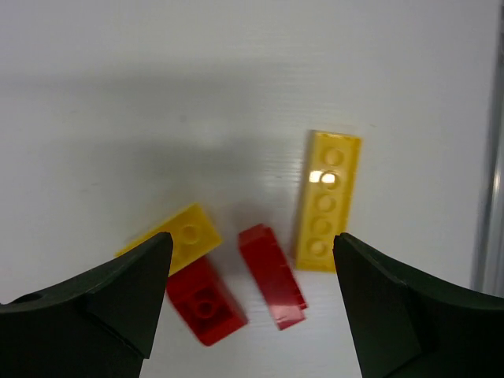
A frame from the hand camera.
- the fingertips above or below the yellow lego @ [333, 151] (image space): below
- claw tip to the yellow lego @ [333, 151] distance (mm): 97
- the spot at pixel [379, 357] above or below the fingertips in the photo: below
